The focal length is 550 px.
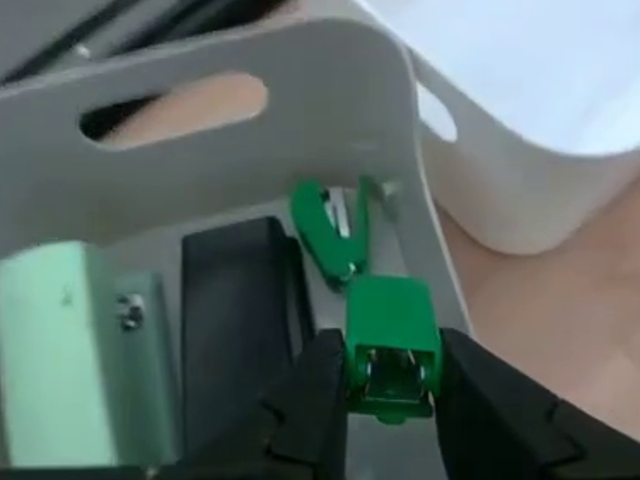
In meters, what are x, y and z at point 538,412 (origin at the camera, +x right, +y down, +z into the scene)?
(0.028, 0.022, 0.070)

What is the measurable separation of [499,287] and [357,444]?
7.3 centimetres

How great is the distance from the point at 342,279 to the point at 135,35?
15.1 cm

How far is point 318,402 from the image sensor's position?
7.4cm

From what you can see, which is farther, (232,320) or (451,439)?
(232,320)

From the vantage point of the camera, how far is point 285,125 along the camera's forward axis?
176 millimetres

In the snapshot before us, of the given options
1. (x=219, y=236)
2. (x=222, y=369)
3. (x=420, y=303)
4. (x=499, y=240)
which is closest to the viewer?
(x=420, y=303)

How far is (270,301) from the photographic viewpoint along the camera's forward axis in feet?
0.499

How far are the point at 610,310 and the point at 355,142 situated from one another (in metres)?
0.103

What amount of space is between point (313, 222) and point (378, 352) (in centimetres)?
9.6

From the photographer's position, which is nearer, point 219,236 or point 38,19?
point 219,236

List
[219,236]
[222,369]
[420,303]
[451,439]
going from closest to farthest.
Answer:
[451,439], [420,303], [222,369], [219,236]

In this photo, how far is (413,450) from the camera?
0.172m

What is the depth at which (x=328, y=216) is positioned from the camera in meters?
0.191

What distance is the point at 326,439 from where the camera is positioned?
2.54 inches

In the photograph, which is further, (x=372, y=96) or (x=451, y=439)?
(x=372, y=96)

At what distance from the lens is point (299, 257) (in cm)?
18.2

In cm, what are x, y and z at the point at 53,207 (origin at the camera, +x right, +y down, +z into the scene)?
(-8.4, -1.0, 17.6)

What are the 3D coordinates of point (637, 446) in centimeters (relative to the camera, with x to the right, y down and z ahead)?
(3.6, 2.4, 6.1)

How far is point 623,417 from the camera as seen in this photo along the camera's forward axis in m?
0.169

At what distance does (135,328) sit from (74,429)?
0.159ft

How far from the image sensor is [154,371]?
176mm

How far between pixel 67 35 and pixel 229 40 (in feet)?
5.023
